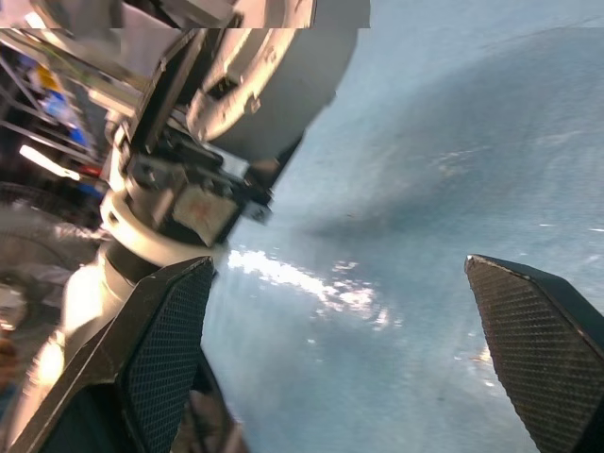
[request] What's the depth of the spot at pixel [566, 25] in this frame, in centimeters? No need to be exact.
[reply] Estimated at 17 cm.
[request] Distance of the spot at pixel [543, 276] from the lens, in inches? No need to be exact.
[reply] Its depth is about 3 in.
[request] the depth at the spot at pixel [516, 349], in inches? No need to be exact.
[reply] Approximately 3 in.
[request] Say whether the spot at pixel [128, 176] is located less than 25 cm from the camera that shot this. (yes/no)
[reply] yes
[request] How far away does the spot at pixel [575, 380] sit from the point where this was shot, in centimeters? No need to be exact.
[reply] 6 cm or so.
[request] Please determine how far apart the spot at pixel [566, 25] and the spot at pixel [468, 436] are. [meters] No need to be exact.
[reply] They're about 0.18 m apart.
